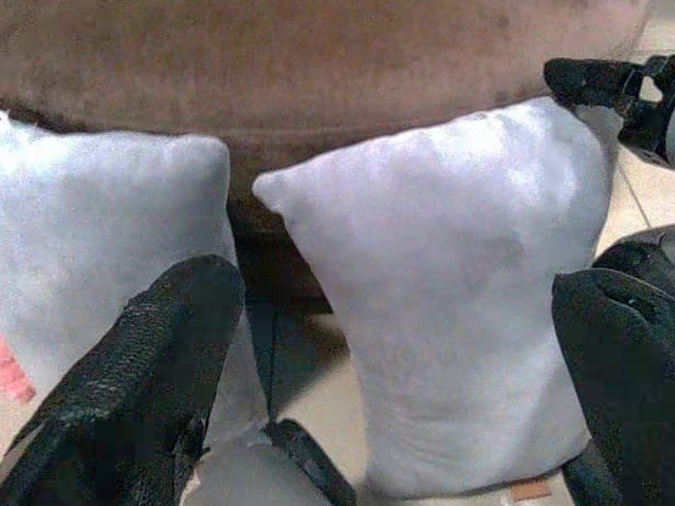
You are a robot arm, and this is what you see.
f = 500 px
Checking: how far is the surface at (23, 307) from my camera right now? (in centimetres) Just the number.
37.2

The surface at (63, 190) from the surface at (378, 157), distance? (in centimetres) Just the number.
20.9

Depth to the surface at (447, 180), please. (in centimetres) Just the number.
35.0

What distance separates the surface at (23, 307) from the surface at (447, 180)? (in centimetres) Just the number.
32.2

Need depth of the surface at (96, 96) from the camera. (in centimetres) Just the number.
38.7

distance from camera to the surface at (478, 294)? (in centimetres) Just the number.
37.7

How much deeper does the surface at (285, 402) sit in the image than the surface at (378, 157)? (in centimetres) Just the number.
25.6

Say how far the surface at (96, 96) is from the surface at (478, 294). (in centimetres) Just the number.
33.0

